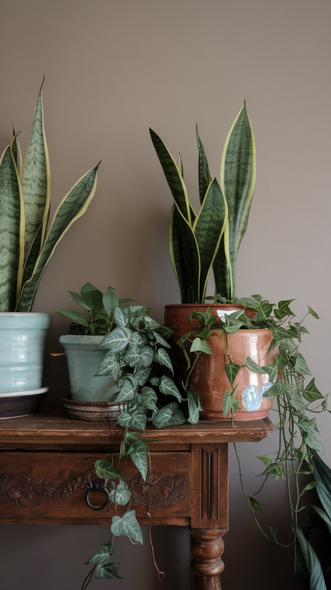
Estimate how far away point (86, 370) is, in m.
0.708
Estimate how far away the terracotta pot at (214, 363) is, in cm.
68.1
